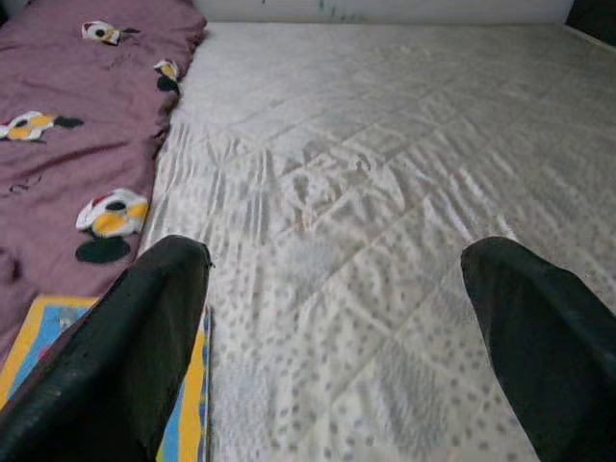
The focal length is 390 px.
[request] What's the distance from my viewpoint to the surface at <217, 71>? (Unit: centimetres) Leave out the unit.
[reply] 92.7
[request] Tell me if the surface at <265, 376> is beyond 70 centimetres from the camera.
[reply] no
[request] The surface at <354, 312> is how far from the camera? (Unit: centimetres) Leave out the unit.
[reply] 42.1
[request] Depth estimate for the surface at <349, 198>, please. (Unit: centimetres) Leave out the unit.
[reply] 57.1
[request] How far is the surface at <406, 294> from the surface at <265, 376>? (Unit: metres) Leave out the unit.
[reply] 0.180
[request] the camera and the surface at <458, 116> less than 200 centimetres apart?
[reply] yes
